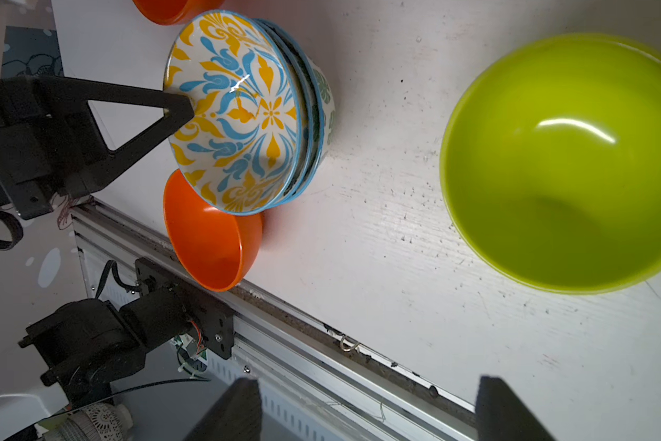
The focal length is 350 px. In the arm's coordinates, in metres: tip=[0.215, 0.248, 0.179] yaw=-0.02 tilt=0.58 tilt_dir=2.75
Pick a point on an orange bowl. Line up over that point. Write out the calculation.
Orange bowl: pixel (213, 239)
Spot straight below the gripper: (477, 249)
Error right in the image ≈ -0.264 m
Error up in the image ≈ -0.059 m, after correcting for the viewing angle (in raw pixels, the point is above the landing spot)
Image right, in the arm's axes = (cos(yaw), sin(yaw)) = (cos(-0.02), sin(-0.02)) = (1.000, -0.020)
Image up, in the arm's axes = (-sin(yaw), cos(yaw)) = (0.020, 1.000)
Move = error right · image right + error up · image up = -0.264 · (1.000, -0.020) + (-0.059) · (0.020, 1.000) = (-0.265, -0.054) m
New position = tip + move = (0.215, 0.248) + (-0.265, -0.054) = (-0.050, 0.194) m
Distance to move = √((-0.265)² + (-0.054)²) = 0.270 m
Lined up before moving (within 0.02 m)? 0.270 ≥ 0.02, so no
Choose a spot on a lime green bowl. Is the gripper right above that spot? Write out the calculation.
Lime green bowl: pixel (581, 160)
Spot straight below the gripper: (477, 249)
Error right in the image ≈ 0.040 m
Error up in the image ≈ 0.041 m
Image right, in the arm's axes = (cos(yaw), sin(yaw)) = (cos(-0.02), sin(-0.02)) = (1.000, -0.020)
Image up, in the arm's axes = (-sin(yaw), cos(yaw)) = (0.020, 1.000)
Move = error right · image right + error up · image up = 0.040 · (1.000, -0.020) + 0.041 · (0.020, 1.000) = (0.041, 0.040) m
New position = tip + move = (0.215, 0.248) + (0.041, 0.040) = (0.256, 0.288) m
Distance to move = √(0.041² + 0.040²) = 0.057 m
Lined up (within 0.02 m)? 0.057 ≥ 0.02, so no
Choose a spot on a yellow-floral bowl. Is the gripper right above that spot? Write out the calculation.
Yellow-floral bowl: pixel (241, 144)
Spot straight below the gripper: (477, 249)
Error right in the image ≈ -0.180 m
Error up in the image ≈ 0.038 m
Image right, in the arm's axes = (cos(yaw), sin(yaw)) = (cos(-0.02), sin(-0.02)) = (1.000, -0.020)
Image up, in the arm's axes = (-sin(yaw), cos(yaw)) = (0.020, 1.000)
Move = error right · image right + error up · image up = -0.180 · (1.000, -0.020) + 0.038 · (0.020, 1.000) = (-0.179, 0.042) m
New position = tip + move = (0.215, 0.248) + (-0.179, 0.042) = (0.036, 0.290) m
Distance to move = √((-0.179)² + 0.042²) = 0.184 m
Lined up (within 0.02 m)? 0.184 ≥ 0.02, so no
